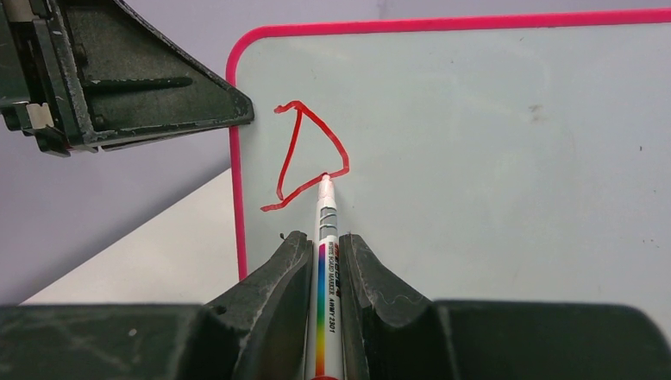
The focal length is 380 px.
Operator: How far is pixel (415, 34) from me, looking through this camera, in millimeters?
Robot: Around 186 mm
Operator: At what distance from the camera does pixel (555, 238) appear, in millimeters?
Robot: Around 188 mm
Operator: Which is the more faraway one, pixel (454, 274) or pixel (564, 29)?
Robot: Pixel (454, 274)
Operator: What distance is pixel (545, 226) from the camera at, in millimeters?
Robot: Around 188 mm
